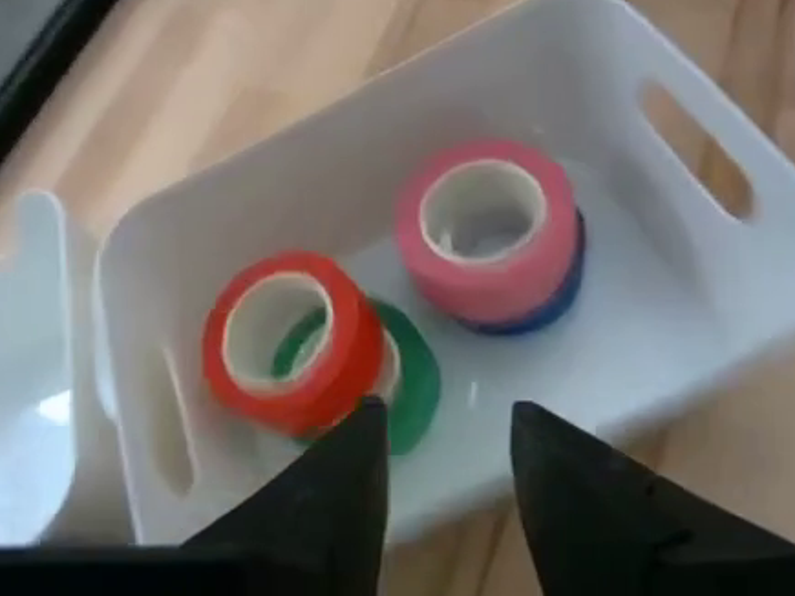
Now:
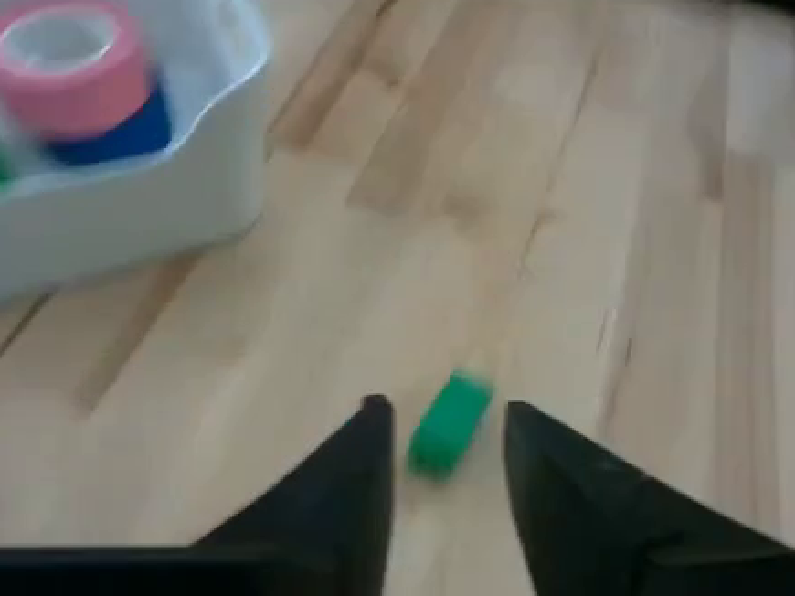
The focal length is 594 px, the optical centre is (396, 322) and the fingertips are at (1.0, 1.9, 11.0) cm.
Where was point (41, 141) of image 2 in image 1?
[466, 326]
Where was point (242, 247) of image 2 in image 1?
[713, 410]
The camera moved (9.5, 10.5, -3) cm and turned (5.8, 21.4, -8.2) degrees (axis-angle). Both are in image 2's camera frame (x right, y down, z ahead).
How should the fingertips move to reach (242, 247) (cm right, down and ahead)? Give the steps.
In image 1: (713, 410)
Lens distortion: small
Without the rotation = (713, 410) rotated by (-5.8, -21.4, 8.2) degrees = (452, 485)
Disparity in y = 485 - 247 = 238 px
Pixels from centre = 485 - 322 = 163 px
Depth = (focal length · move down - pixels from centre · move ahead) / disparity = (594 · 10.5 - 163 · (-3)) / 238 = (6237 - (-489)) / 238 = 6726 / 238 = 28.3 cm
Right of the camera = (x - centre x) · depth / focal length = (242 - 396) · 28.3 / 594 = -7.3 cm
Down from the camera = (y - centre y) · depth / focal length = (247 - 322) · 28.3 / 594 = -3.6 cm
Offset = (right, down, depth) - fingertips = (-7.3, -3.6, 28.3) - (1.0, 1.9, 11.0) = (-8.3, -5.5, 17.3) cm
If I closed now, would that point be between the fingertips? no
